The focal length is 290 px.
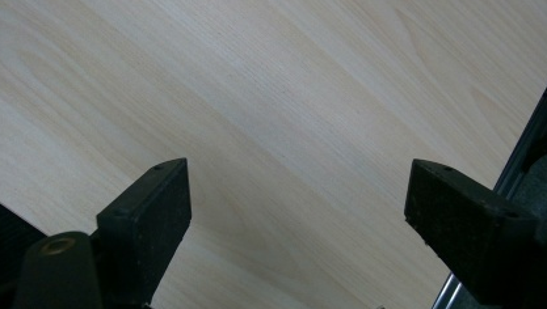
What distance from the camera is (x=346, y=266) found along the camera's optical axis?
0.18 metres

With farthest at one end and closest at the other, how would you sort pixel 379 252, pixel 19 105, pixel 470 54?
1. pixel 470 54
2. pixel 379 252
3. pixel 19 105

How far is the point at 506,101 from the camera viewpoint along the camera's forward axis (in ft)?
0.74

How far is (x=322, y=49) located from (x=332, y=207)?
4.23 inches

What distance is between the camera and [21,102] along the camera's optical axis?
0.15 m

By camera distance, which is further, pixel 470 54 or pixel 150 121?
pixel 470 54

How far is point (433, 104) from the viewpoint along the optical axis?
21.1cm

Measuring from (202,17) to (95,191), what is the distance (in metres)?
0.12

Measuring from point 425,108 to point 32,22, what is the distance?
25.3 centimetres

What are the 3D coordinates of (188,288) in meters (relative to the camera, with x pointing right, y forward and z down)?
(-0.048, 0.160, 0.076)

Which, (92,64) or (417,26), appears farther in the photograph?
(417,26)

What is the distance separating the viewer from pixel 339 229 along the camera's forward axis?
185 millimetres

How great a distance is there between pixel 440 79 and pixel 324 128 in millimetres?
104

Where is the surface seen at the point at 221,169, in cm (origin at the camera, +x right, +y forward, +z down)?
(-3.2, 17.1, 0.9)

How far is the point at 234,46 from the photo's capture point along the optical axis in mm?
181

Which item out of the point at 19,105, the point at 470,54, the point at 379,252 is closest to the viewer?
the point at 19,105

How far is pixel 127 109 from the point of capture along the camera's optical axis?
0.16 meters

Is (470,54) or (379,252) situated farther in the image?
(470,54)

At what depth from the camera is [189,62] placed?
17.4 cm

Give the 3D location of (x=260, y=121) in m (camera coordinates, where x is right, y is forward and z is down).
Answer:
(-0.008, 0.180, -0.021)

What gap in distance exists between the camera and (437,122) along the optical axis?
0.21m

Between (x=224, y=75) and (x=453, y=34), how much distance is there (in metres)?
0.18

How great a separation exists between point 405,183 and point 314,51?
0.367 feet
